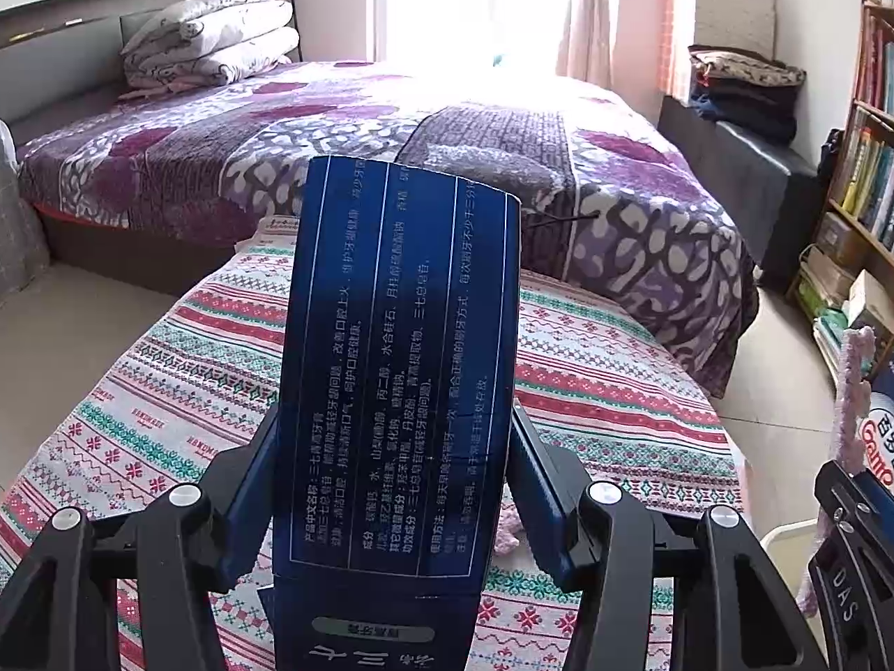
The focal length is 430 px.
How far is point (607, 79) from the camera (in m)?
1.937
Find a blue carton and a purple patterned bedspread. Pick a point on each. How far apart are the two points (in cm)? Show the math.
Blue carton: at (401, 402), depth ≈ 9.9 cm
Purple patterned bedspread: at (404, 151), depth ≈ 61.1 cm
Offset in the image plane ≈ 25.2 cm
Depth offset = 61.1 - 9.9 = 51.2 cm
Total distance = sqrt(offset in the image plane^2 + depth offset^2) = sqrt(25.2^2 + 51.2^2) = 57.1 cm
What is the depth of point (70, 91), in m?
1.178
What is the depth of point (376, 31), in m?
2.292
